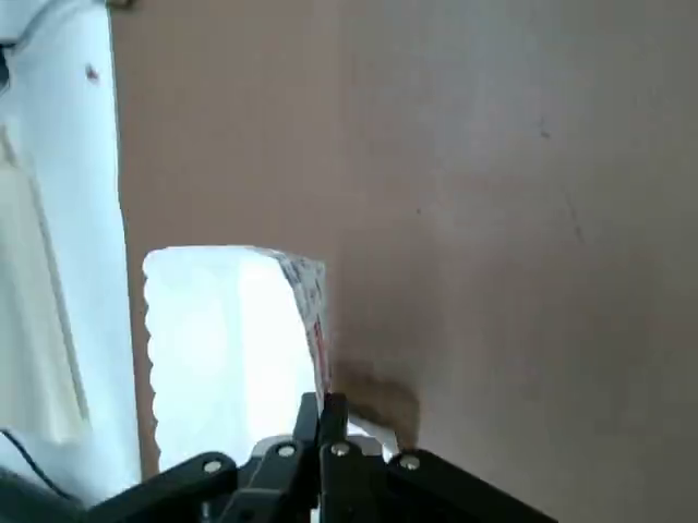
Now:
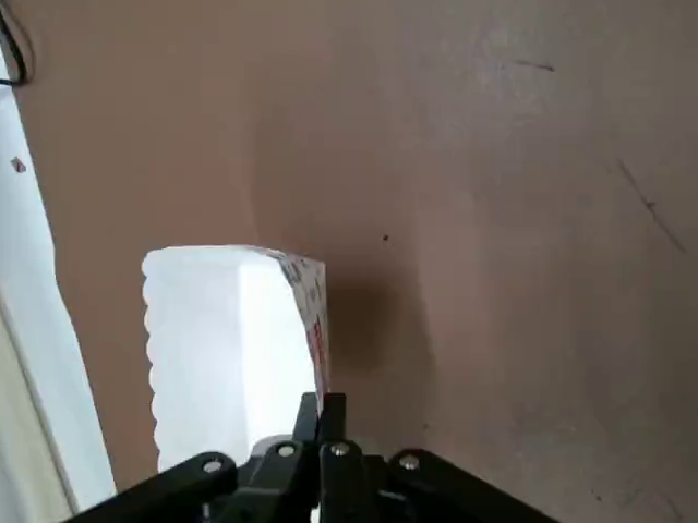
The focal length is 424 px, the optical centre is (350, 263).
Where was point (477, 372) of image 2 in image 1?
[460, 307]
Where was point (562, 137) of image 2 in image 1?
[546, 179]
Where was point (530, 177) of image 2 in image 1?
[523, 197]
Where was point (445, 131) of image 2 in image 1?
[479, 155]
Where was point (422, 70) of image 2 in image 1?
[475, 113]
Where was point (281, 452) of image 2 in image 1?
on the gripper
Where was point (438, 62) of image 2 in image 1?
[487, 112]
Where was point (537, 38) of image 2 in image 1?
[548, 117]
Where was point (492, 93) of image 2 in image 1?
[514, 141]
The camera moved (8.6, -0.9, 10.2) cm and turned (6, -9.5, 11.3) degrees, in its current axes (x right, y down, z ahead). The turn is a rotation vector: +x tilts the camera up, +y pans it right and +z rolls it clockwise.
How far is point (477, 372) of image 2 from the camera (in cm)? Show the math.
Match in image 1: (460, 307)
Lens distortion: small
With the camera's turn undone = (460, 307) rotated by (-6, 9.5, -11.3) degrees = (553, 325)
Disparity in x = 553 - 477 = 76 px
Pixels from centre = 553 - 350 = 203 px
Depth = (focal length × move right - pixels from centre × move ahead) / disparity = (424 × 8.6 - 203 × 10.2) / 76 = (3646.4 - 2070.6) / 76 = 1575.8 / 76 = 20.7 cm
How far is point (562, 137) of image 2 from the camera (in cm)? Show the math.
Match in image 1: (546, 179)
Lens distortion: small
With the camera's turn undone = (546, 179) rotated by (-6, 9.5, -11.3) degrees = (615, 172)
Disparity in x = 615 - 562 = 53 px
Pixels from centre = 615 - 350 = 265 px
Depth = (focal length × move right - pixels from centre × move ahead) / disparity = (424 × 8.6 - 265 × 10.2) / 53 = (3646.4 - 2703) / 53 = 943.4 / 53 = 17.8 cm
